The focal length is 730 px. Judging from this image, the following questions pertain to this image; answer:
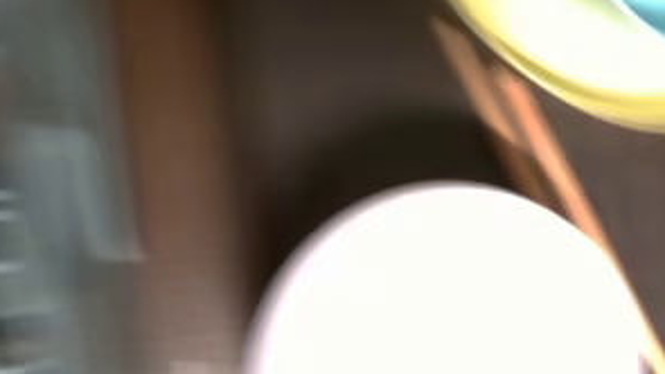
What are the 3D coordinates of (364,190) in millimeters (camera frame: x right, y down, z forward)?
(12, 1, 260)

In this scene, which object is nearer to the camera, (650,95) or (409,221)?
(409,221)

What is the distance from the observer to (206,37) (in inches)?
9.92

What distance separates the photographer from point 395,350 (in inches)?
10.00

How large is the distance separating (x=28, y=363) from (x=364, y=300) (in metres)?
0.11

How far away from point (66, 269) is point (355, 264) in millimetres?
92

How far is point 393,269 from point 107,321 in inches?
3.75

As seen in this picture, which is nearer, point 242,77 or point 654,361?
point 242,77

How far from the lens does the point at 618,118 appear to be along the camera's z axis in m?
0.27

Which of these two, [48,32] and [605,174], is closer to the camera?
[48,32]

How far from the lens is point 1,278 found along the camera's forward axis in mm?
236

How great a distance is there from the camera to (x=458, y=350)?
25.6 cm

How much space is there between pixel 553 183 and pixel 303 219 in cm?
9.4

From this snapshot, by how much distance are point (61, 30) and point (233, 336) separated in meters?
0.11

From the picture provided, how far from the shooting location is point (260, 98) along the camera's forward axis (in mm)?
254

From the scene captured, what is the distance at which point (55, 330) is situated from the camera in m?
0.24

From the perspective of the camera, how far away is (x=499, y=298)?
254mm

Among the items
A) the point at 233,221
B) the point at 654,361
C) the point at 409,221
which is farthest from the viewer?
the point at 654,361

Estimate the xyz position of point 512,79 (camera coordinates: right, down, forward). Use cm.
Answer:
(6.6, -3.9, 26.4)

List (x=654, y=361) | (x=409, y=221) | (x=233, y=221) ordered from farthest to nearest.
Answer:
(x=654, y=361), (x=233, y=221), (x=409, y=221)

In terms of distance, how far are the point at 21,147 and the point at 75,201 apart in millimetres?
23

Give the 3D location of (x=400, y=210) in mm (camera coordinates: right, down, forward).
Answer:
(21, 7, 223)

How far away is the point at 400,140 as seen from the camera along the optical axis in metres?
0.26
